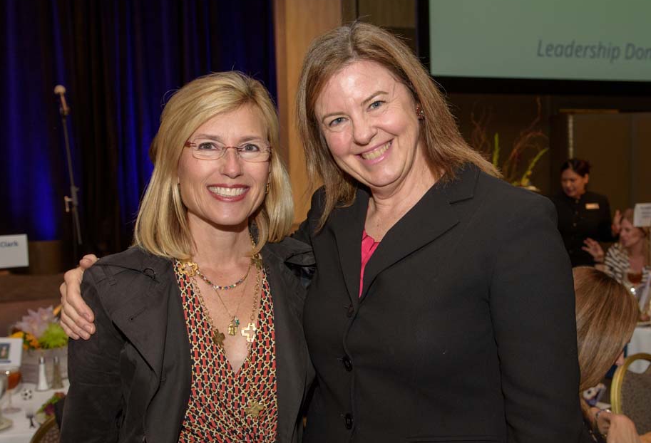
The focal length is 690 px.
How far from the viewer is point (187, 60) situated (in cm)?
756

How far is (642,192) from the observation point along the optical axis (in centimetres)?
873

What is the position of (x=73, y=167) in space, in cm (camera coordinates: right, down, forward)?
(-279, -60, 751)

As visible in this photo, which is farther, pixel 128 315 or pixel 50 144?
pixel 50 144

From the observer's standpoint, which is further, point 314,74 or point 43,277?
point 43,277

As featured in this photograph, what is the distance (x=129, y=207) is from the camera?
25.2ft

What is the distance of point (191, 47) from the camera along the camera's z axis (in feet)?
24.8

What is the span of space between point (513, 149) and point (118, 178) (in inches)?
180

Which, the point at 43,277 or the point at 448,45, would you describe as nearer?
the point at 448,45

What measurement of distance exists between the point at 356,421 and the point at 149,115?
6499 mm

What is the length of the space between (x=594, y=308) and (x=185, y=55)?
6.35 m

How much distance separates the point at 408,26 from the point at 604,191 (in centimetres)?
385

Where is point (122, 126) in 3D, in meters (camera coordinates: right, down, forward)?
(-2.24, -1.05, 7.52)

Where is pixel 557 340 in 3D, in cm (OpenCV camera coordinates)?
(47, 24, 142)

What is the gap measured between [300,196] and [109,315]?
5051 millimetres

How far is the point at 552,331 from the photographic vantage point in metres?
1.42

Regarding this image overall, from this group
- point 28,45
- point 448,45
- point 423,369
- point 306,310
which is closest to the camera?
point 423,369

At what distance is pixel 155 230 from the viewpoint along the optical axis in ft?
6.12

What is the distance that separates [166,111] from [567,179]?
16.6ft

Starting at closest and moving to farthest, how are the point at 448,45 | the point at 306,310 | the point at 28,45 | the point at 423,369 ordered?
the point at 423,369 < the point at 306,310 < the point at 448,45 < the point at 28,45

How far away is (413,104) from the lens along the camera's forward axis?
5.60ft

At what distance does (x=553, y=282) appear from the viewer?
142 cm

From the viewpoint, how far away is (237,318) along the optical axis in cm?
182
